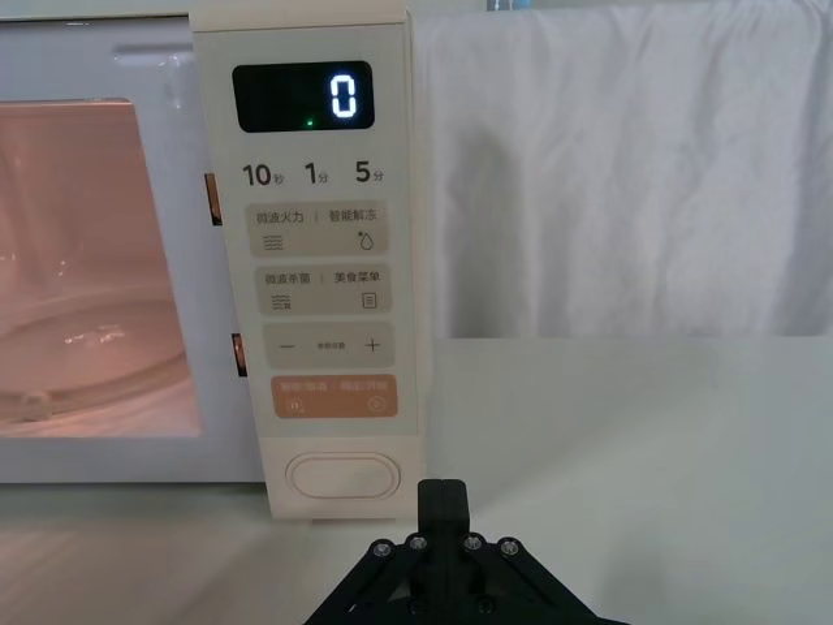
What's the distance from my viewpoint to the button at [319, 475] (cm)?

approximately 25.8 cm

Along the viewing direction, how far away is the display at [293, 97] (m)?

approximately 0.192 m

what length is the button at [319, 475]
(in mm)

approximately 57 mm

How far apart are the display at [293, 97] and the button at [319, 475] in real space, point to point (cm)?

approximately 17.6 cm

